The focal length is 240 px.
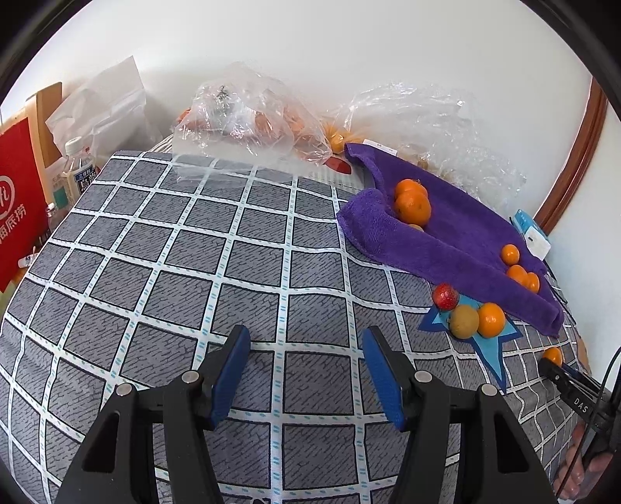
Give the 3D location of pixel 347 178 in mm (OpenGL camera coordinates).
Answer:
(54, 119, -293)

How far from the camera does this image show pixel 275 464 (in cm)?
7.9

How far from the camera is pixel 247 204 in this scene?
0.192 meters

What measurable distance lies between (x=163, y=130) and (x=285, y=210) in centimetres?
42.3

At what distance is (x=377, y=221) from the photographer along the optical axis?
6.90 inches

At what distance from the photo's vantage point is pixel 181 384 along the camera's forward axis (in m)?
0.066

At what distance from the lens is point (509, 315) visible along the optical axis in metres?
0.201

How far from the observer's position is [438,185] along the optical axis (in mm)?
316

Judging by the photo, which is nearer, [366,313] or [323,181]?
[366,313]

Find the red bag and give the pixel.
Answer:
(14, 205)

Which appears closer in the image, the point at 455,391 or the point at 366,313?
the point at 455,391

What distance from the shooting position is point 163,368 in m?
0.095

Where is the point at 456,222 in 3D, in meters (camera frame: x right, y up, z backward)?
(0.218, 0.068, -0.295)

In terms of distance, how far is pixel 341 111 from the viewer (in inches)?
12.91

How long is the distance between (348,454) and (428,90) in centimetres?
45.7

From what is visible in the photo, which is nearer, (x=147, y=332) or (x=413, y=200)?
(x=147, y=332)

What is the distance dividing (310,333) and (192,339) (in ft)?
0.213

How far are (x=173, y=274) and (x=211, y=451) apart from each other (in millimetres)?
103
